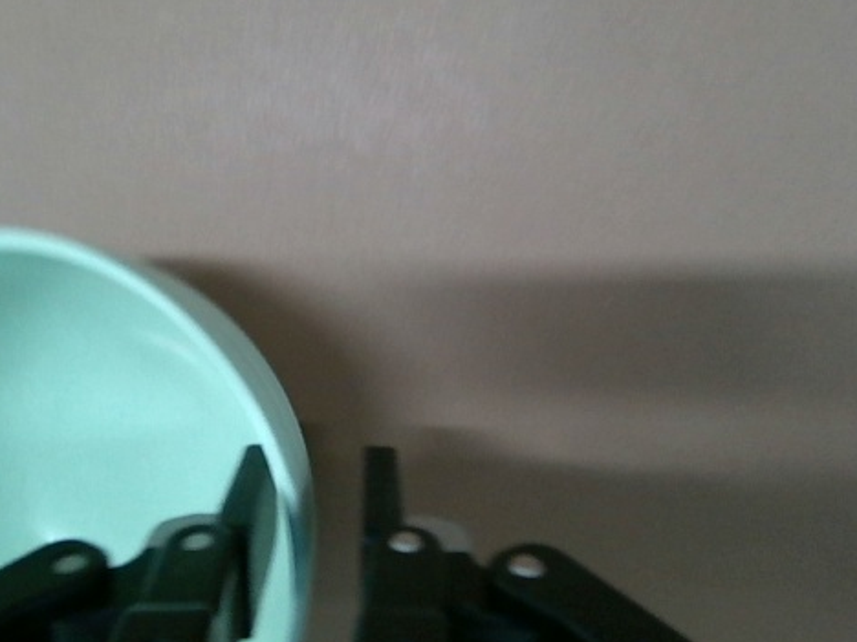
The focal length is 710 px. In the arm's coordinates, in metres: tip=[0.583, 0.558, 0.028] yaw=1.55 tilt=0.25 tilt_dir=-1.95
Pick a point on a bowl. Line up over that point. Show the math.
Bowl: pixel (0, 414)
Going straight down, the gripper lands at: (322, 489)
Error right in the picture ≈ -0.105 m
Error up in the picture ≈ 0.005 m
Picture right, in the arm's axes = (cos(yaw), sin(yaw)) = (cos(1.55), sin(1.55)) = (0.021, 1.000)
Picture up, in the arm's axes = (-sin(yaw), cos(yaw)) = (-1.000, 0.021)
Move = error right × picture right + error up × picture up = -0.105 × (0.021, 1.000) + 0.005 × (-1.000, 0.021) = (-0.007, -0.105) m
Target = tip + move = (0.583, 0.558) + (-0.007, -0.105) = (0.576, 0.453) m
Length of the move = √((-0.007)² + (-0.105)²) = 0.105 m
Lined up before the move (within 0.02 m)? 0.105 ≥ 0.02, so no
